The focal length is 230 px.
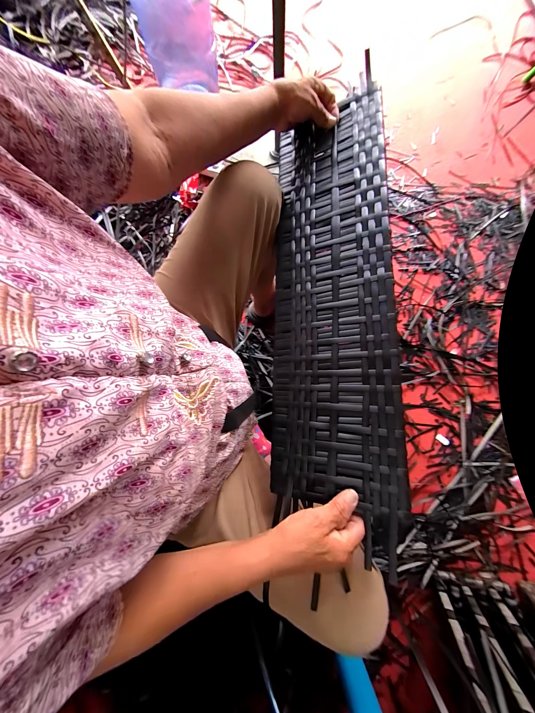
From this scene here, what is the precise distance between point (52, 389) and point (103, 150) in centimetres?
24.4

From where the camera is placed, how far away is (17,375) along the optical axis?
12.4cm

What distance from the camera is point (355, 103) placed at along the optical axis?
409 mm

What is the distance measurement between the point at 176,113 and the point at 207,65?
4.332 ft

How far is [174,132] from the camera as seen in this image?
0.944 feet

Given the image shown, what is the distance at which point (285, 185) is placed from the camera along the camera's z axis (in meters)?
0.449

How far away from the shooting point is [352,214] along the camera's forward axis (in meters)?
0.375

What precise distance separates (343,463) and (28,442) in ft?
1.045

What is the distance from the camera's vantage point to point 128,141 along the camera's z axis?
24.7 cm

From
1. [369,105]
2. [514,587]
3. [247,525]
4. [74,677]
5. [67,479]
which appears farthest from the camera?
[514,587]

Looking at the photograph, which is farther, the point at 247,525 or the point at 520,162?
the point at 520,162

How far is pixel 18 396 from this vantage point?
11.9 centimetres

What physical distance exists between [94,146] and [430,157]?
1.358 metres

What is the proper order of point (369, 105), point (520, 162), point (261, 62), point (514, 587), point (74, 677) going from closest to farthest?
point (74, 677) < point (369, 105) < point (514, 587) < point (520, 162) < point (261, 62)

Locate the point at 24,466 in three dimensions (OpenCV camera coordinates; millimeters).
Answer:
(-122, 55, 116)

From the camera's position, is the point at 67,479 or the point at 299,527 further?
the point at 299,527

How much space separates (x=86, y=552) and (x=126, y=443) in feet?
0.232

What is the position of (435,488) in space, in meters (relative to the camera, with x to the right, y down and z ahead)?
(0.550, 0.432, 0.757)

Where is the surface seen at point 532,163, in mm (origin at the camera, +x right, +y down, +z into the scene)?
(1142, -829, 998)

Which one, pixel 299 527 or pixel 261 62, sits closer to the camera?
pixel 299 527

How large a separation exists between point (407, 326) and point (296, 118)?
28.61 inches

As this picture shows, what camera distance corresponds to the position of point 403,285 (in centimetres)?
89.9

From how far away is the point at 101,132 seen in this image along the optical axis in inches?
8.65
